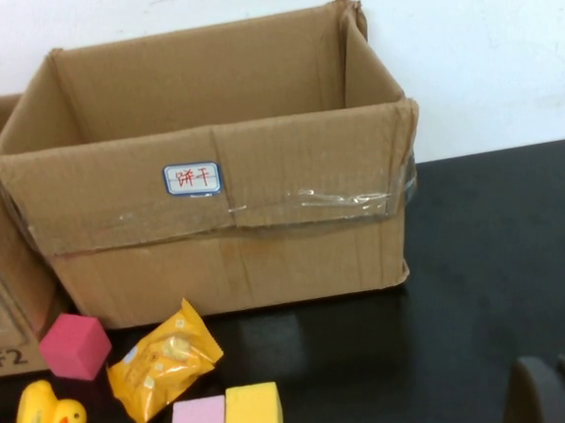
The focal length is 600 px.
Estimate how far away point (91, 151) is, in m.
0.396
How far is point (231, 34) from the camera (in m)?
0.547
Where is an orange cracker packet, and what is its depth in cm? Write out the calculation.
Pixel: (180, 350)
Edge pixels: (142, 338), (184, 390)
Size in pixels = sqrt((184 - 142)**2 + (390 - 338)**2) = 67 px
Actual size ~ 5.3 cm
Distance = focal length * actual size / size in pixels = 600 * 5.3 / 67 = 47.5 cm
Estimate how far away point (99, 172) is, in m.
0.407
